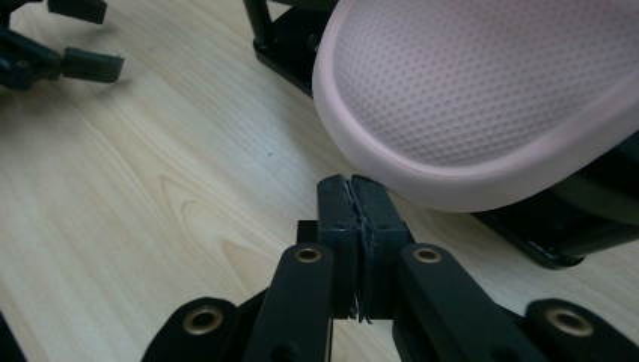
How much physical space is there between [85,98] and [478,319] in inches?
13.02

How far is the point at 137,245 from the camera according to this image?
0.715 feet

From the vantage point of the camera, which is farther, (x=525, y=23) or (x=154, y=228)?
(x=154, y=228)

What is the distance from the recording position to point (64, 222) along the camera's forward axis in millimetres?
231

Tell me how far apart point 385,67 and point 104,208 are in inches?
8.55

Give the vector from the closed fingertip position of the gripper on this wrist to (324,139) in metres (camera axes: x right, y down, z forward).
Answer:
(-0.005, -0.036, 0.125)

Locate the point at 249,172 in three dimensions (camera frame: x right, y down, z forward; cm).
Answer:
(-4.9, -0.6, 23.1)

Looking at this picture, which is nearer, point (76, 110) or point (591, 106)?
point (591, 106)

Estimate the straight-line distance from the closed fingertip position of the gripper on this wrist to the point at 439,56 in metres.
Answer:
0.061

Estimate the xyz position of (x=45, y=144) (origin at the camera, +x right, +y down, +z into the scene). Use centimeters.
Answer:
(-22.0, -2.9, 26.2)

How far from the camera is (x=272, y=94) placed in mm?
259

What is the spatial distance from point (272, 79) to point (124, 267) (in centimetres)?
17.3

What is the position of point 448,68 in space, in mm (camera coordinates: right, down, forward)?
(45, -39, 115)

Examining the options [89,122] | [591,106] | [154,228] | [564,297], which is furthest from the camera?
[89,122]

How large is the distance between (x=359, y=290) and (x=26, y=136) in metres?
0.316

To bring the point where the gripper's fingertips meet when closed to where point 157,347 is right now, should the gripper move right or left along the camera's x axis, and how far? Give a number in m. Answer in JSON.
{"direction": "left", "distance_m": 0.034}

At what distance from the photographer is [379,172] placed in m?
0.107

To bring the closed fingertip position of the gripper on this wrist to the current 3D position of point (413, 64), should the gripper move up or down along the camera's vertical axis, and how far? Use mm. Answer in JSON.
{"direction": "up", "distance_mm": 49}

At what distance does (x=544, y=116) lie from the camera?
0.334 ft

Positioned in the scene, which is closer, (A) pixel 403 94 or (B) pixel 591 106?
(B) pixel 591 106

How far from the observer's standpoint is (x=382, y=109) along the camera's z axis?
0.119 metres

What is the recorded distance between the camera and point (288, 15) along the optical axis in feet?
0.908

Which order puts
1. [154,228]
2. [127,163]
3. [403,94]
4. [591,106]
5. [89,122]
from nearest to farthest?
1. [591,106]
2. [403,94]
3. [154,228]
4. [127,163]
5. [89,122]

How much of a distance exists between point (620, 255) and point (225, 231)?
9.26 inches

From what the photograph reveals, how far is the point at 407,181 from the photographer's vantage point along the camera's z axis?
0.099 meters

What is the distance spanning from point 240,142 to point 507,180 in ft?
0.603

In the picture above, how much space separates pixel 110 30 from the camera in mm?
310
